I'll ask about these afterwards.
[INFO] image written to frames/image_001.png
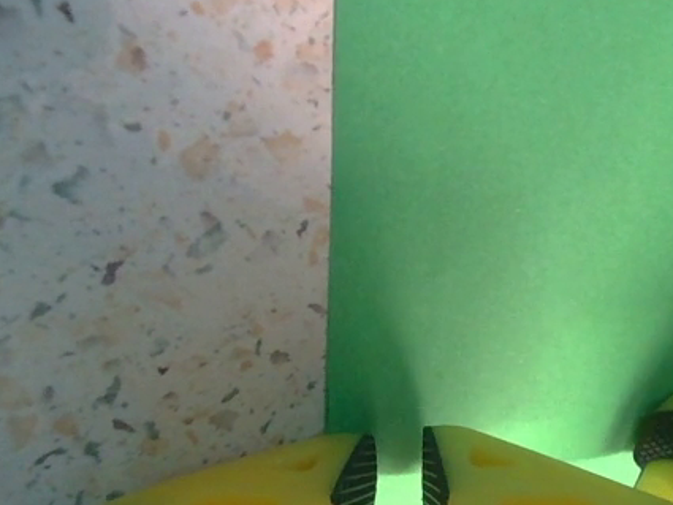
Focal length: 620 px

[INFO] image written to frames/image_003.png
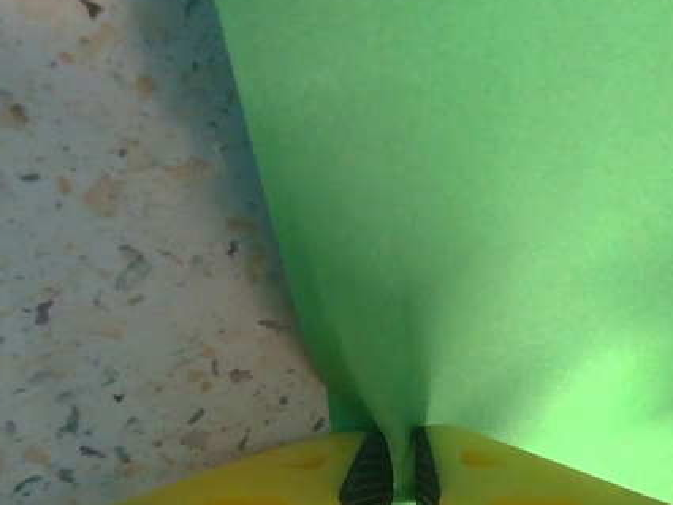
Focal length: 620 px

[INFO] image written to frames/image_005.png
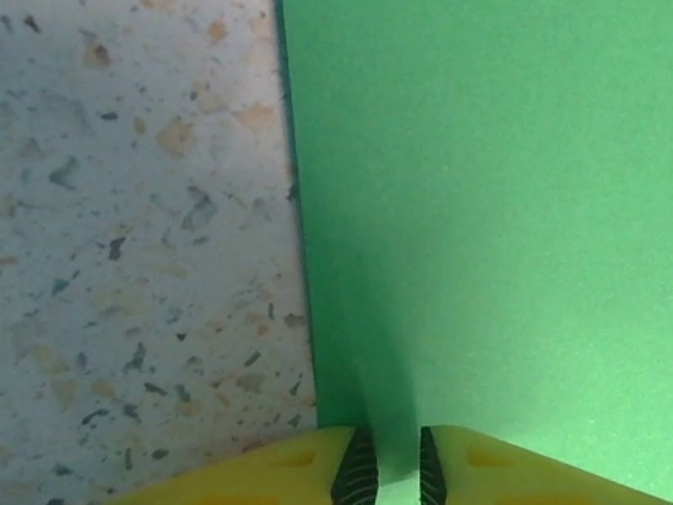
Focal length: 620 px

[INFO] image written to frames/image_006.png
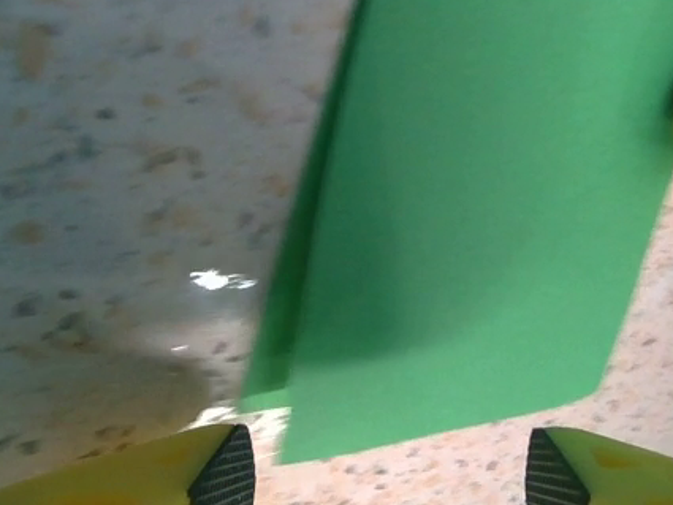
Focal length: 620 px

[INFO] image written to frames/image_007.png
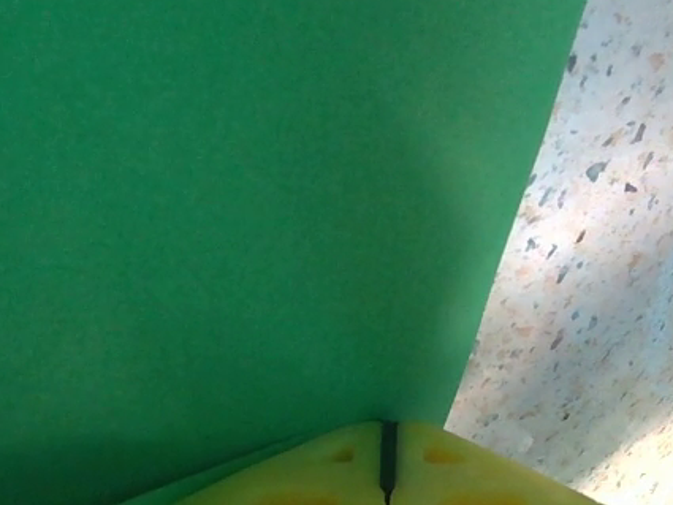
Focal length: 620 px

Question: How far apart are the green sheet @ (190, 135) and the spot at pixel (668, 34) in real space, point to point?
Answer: 7.0 centimeters.

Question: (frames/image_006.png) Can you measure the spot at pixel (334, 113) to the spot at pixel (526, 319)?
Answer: 7.6 centimeters.

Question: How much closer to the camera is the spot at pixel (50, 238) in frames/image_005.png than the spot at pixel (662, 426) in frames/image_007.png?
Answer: 10.0 centimeters.

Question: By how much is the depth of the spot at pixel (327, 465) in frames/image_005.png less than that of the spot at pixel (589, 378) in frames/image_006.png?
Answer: 9.4 centimeters.

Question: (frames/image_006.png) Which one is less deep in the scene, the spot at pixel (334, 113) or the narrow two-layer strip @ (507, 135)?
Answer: The spot at pixel (334, 113).

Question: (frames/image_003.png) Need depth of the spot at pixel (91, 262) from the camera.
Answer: 6.8 centimeters.

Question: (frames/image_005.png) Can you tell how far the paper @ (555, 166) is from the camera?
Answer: 8.6 centimeters.

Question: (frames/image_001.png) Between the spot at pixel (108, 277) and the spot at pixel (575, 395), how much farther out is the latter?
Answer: 4.3 centimeters.

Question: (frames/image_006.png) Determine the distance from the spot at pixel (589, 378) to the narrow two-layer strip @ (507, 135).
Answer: 9.6 centimeters.

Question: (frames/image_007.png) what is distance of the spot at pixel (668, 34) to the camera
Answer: 8.3 centimeters.

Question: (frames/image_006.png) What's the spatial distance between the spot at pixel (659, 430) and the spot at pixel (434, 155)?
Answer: 19.0 centimeters.

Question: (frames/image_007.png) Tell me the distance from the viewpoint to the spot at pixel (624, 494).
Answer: 18.0 centimeters.

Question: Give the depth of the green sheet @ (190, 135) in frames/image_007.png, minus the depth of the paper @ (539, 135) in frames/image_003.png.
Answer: -2.5 centimeters.

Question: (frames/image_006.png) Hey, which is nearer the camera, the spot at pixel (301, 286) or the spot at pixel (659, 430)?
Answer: The spot at pixel (301, 286).

